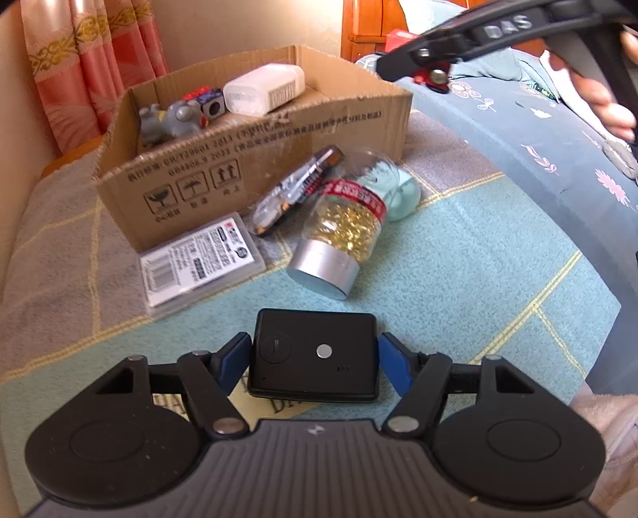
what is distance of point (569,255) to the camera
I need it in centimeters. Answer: 21.4 centimeters.
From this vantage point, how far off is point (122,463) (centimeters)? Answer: 4.0 centimeters.
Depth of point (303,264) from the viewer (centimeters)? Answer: 16.1 centimeters.
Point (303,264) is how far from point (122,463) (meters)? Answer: 0.132 meters.
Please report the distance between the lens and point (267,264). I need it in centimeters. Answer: 20.4 centimeters.
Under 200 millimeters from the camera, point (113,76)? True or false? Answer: False.
